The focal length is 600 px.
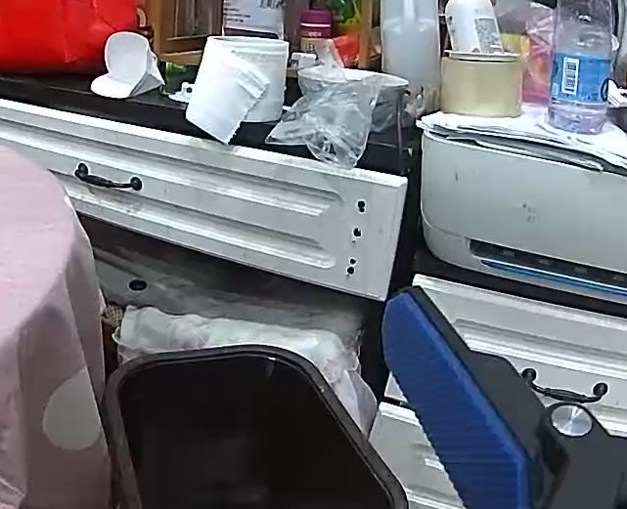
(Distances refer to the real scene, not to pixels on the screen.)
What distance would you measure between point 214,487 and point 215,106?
18.13 inches

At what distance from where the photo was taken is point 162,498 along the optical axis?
2.212ft

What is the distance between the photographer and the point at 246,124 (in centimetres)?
69.7

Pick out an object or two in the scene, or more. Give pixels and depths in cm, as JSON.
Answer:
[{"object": "dark brown trash bin", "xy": [373, 483], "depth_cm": 48.6}, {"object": "white printer", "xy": [593, 229], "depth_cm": 56.5}, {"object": "red bag", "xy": [45, 4], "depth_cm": 78.5}]

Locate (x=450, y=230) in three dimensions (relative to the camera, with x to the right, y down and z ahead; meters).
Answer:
(0.148, -0.021, 0.641)

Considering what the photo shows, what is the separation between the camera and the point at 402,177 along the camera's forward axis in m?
0.65

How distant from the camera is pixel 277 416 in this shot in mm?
641

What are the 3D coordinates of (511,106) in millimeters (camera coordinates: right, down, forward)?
(231, -154, 647)

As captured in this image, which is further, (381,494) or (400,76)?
(400,76)

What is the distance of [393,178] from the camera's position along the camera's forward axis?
2.138 ft

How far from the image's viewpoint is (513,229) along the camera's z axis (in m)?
0.60

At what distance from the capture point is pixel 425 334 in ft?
0.37

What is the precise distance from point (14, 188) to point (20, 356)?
0.26 meters

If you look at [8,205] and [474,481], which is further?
[8,205]

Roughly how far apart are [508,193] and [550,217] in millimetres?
51

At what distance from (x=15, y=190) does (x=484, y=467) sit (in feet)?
1.73

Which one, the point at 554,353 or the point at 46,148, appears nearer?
the point at 554,353

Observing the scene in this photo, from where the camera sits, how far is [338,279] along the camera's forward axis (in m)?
0.71
